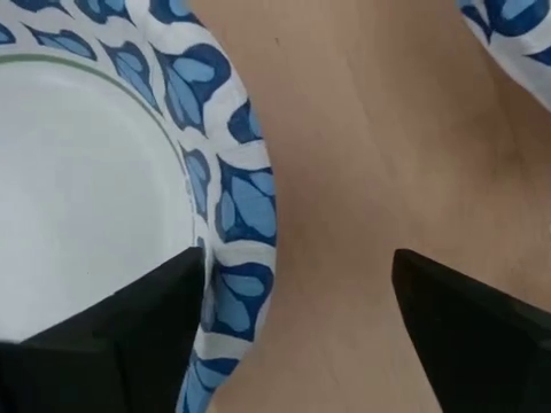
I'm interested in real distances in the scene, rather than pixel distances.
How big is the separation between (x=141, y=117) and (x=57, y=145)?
3.4 centimetres

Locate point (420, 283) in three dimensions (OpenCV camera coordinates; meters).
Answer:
(0.035, 0.019, 0.091)

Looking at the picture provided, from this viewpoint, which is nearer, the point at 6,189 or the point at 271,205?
the point at 271,205

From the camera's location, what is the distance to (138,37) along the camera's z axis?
0.331 feet

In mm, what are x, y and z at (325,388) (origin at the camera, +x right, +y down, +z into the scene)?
(19, 68, 139)

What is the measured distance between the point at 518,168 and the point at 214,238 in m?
0.113

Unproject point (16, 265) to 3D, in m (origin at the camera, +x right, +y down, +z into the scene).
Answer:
(-0.098, 0.022, 0.137)

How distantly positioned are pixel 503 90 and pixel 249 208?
0.107 meters

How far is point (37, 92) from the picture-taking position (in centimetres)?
13.5

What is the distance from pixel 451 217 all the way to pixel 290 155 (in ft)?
0.207

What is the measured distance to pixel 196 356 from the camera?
0.101 m

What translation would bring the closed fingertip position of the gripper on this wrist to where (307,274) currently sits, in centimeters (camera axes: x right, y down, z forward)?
(0.3, 0.7, 2.8)

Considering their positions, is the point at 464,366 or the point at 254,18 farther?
the point at 254,18

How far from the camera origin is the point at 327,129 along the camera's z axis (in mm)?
136

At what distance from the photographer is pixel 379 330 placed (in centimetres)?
13.8

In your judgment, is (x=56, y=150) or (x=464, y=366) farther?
(x=56, y=150)

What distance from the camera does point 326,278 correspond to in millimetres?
137

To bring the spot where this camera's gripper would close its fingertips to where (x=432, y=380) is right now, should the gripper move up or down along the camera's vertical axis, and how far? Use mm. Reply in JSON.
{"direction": "down", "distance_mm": 23}

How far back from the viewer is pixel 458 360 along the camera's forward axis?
78 mm

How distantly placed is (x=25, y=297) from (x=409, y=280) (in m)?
0.137

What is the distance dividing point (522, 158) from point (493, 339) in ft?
0.310

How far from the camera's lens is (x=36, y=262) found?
0.137 meters

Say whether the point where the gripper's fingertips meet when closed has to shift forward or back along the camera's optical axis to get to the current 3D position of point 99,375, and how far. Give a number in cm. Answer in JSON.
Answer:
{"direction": "back", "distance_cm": 6.0}

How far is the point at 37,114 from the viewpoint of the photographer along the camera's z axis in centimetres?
13.5

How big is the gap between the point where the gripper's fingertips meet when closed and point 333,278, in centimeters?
3.2
